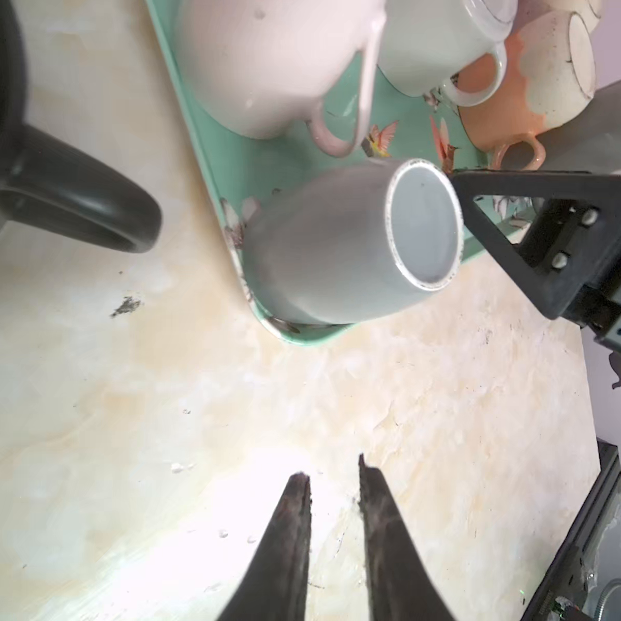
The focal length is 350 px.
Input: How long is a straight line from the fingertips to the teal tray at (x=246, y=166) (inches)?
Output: The separation between the fingertips and the teal tray at (x=246, y=166) measures 6.9 inches.
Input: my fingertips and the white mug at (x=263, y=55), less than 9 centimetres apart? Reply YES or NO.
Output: NO
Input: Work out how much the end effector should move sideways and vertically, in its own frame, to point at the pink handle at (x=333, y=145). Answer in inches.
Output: To center the pink handle at (x=333, y=145) on the tool axis, the gripper moves 0.1 inches to the right and 2.7 inches up.
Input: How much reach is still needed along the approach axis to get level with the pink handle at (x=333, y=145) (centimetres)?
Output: Along where the gripper points, the separation between its tips and the pink handle at (x=333, y=145) is 17.0 centimetres.
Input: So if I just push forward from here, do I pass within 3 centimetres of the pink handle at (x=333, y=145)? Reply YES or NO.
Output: NO
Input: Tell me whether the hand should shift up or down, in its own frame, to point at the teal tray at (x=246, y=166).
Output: In the gripper frame, pointing straight at the teal tray at (x=246, y=166) requires the gripper to move up.
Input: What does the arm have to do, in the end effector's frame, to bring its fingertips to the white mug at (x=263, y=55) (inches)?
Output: The hand-frame displacement from the fingertips to the white mug at (x=263, y=55) is 1.1 inches to the left, 4.2 inches up and 4.7 inches forward.
